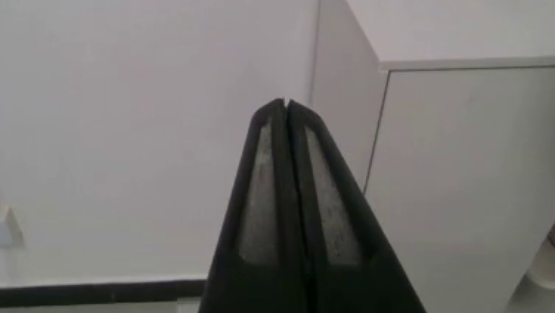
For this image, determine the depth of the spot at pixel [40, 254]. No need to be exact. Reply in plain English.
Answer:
The spot at pixel [40, 254] sits about 101 cm away.
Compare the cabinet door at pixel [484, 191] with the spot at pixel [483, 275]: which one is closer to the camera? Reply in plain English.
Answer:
Should be the cabinet door at pixel [484, 191].
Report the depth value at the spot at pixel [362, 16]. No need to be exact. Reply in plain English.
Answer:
52 cm or so.
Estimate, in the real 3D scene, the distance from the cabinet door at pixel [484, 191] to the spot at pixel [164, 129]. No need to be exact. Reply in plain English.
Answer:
roughly 51 cm
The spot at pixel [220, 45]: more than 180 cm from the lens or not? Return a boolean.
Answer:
false
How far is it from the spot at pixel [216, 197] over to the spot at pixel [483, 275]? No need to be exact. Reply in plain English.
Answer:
Straight line: 48 cm.
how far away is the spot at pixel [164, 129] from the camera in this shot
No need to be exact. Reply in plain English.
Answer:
About 83 cm from the camera.
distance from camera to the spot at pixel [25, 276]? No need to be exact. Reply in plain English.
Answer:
Close to 105 cm.
